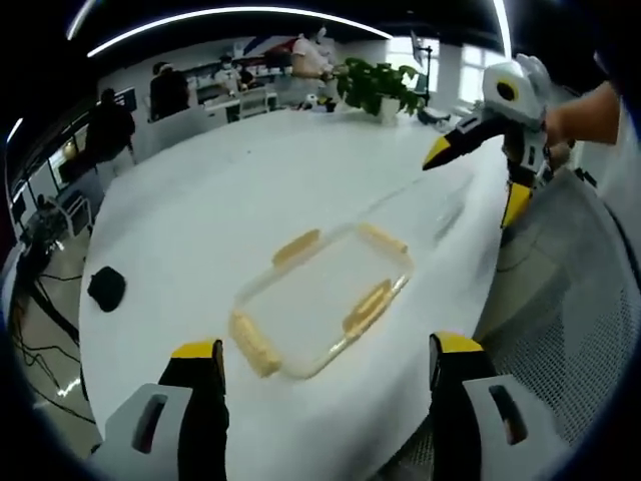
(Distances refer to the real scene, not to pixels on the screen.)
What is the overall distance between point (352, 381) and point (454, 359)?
0.338ft

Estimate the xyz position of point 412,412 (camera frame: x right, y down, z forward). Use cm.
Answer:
(6.9, 13.7, 12.0)

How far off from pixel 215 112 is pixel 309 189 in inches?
107.72

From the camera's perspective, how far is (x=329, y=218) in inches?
11.63

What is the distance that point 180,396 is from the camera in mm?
48

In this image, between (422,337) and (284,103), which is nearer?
(422,337)

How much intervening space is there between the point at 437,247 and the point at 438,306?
9.1 cm

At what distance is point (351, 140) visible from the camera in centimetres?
55.6

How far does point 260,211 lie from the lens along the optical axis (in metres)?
0.31

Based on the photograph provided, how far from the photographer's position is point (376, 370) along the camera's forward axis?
15.1cm

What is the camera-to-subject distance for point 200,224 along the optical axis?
0.30 metres

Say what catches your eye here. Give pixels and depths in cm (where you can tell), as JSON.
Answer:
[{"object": "potted green plant", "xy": [381, 86], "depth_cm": 63.8}, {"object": "clear plastic food container", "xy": [326, 295]}, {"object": "white table", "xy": [200, 220], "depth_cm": 30.4}]

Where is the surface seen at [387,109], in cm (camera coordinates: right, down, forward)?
(23.4, -50.6, 67.7)

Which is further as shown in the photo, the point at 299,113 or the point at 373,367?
the point at 299,113

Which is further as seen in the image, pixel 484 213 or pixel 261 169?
pixel 261 169

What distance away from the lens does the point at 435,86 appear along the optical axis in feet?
10.65

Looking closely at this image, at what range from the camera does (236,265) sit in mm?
237

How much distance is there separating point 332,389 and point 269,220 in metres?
0.23
